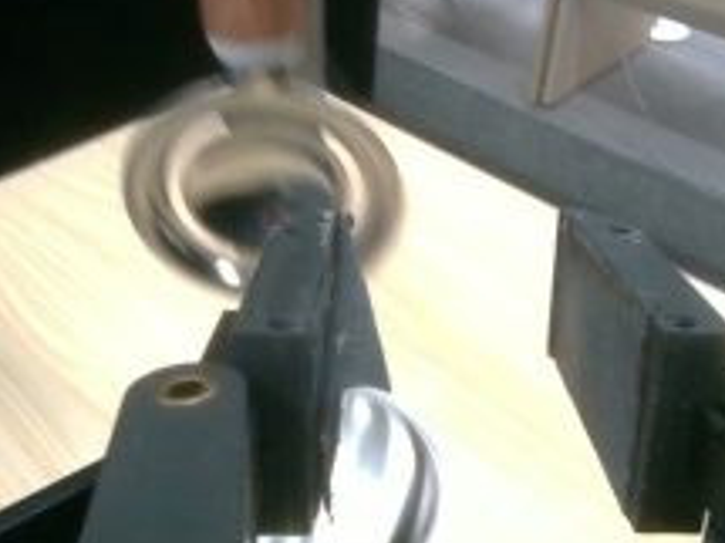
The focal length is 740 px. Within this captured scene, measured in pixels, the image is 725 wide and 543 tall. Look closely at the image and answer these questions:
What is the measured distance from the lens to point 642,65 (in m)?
2.014

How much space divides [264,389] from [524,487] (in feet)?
1.125

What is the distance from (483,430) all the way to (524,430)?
0.023 meters

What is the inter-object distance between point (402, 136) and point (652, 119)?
141.6cm

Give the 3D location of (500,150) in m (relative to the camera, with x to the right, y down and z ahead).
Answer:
(0.329, -0.290, 1.720)

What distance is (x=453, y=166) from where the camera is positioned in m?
0.588

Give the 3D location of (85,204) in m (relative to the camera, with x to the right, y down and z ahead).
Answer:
(-0.206, -0.051, 0.550)

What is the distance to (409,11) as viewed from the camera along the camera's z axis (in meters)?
2.251

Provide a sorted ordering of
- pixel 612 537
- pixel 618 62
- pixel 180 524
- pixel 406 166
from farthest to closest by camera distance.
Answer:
pixel 618 62, pixel 406 166, pixel 612 537, pixel 180 524

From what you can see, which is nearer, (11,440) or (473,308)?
(11,440)

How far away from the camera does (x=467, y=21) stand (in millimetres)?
2199

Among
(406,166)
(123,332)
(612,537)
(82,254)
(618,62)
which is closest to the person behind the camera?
(612,537)

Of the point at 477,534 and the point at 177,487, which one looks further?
the point at 477,534

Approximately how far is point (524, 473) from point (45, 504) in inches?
14.07

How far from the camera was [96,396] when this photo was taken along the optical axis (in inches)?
16.82

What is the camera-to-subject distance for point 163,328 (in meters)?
0.464

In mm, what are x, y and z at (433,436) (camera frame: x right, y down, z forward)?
(39, 88, 402)

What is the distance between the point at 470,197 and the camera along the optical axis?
1.840 feet

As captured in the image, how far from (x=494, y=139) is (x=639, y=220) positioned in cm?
40.3

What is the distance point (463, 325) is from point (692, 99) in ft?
5.614

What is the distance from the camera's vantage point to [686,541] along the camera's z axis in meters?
0.365

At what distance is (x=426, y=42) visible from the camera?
2.109 m
